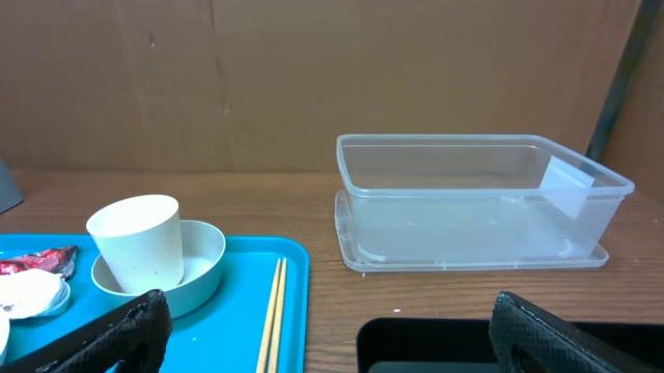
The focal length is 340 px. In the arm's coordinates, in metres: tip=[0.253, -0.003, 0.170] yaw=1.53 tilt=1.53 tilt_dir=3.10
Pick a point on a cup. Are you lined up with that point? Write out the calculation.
Cup: pixel (132, 242)
Spot straight below the gripper: below the image
Gap right in the image: about -0.170 m
Gap up in the image: about 0.164 m
Image right, in the arm's axes = (cos(yaw), sin(yaw)) = (cos(1.53), sin(1.53)) = (0.041, 0.999)
Image up, in the arm's axes = (-sin(yaw), cos(yaw)) = (-0.999, 0.041)
Move = gap right * image right + gap up * image up = -0.170 * (0.041, 0.999) + 0.164 * (-0.999, 0.041) = (-0.171, -0.163) m
Goal = tip + move = (0.253, -0.003) + (-0.171, -0.163) = (0.082, -0.166) m
Distance to move = sqrt((-0.171)^2 + (-0.163)^2) = 0.236 m
Lined up (within 0.02 m)? 0.236 >= 0.02, so no
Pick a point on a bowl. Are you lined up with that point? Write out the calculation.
Bowl: pixel (203, 239)
Spot straight below the gripper: below the image
Gap right in the image: about -0.142 m
Gap up in the image: about 0.240 m
Image right, in the arm's axes = (cos(yaw), sin(yaw)) = (cos(1.53), sin(1.53)) = (0.041, 0.999)
Image up, in the arm's axes = (-sin(yaw), cos(yaw)) = (-0.999, 0.041)
Move = gap right * image right + gap up * image up = -0.142 * (0.041, 0.999) + 0.240 * (-0.999, 0.041) = (-0.246, -0.132) m
Goal = tip + move = (0.253, -0.003) + (-0.246, -0.132) = (0.007, -0.135) m
Distance to move = sqrt((-0.246)^2 + (-0.132)^2) = 0.279 m
Lined up (within 0.02 m)? 0.279 >= 0.02, so no
